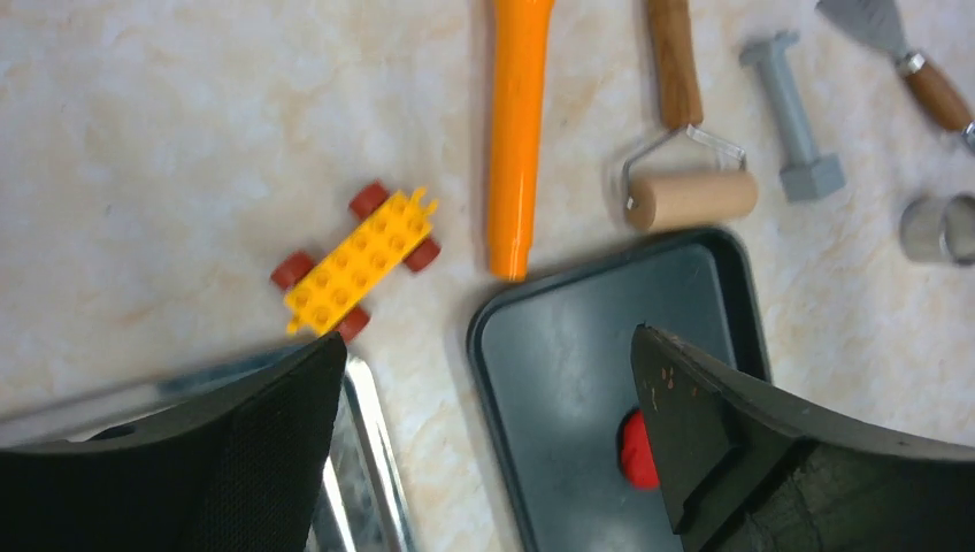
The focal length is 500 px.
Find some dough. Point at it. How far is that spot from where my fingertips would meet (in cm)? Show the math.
Where the fingertips would meet: pixel (495, 340), depth ≈ 14.9 cm
Dough: pixel (631, 452), depth ≈ 39.1 cm
Forward = object depth - fingertip depth = 39.1 - 14.9 = 24.2 cm
Right of the fingertips ≈ 10.7 cm
Down from the fingertips ≈ 12.0 cm
Total distance = sqrt(forward^2 + right^2 + down^2) = sqrt(24.2^2 + 10.7^2 + 12.0^2) = 29.1 cm
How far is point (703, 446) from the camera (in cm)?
10.1
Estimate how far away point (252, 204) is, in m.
0.308
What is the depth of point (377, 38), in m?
0.326
